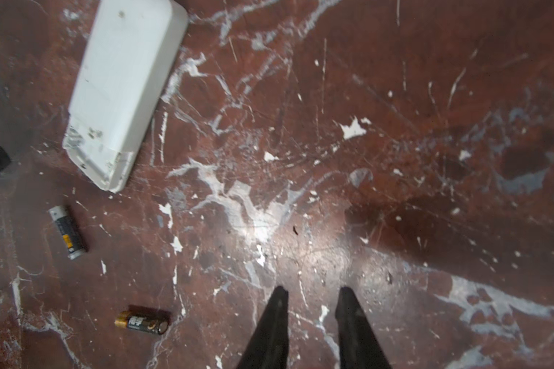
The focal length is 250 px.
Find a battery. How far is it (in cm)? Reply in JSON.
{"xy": [58, 212], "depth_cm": 20.4}
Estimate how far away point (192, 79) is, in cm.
15.4
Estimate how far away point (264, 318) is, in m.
0.08
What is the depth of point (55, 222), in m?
0.21
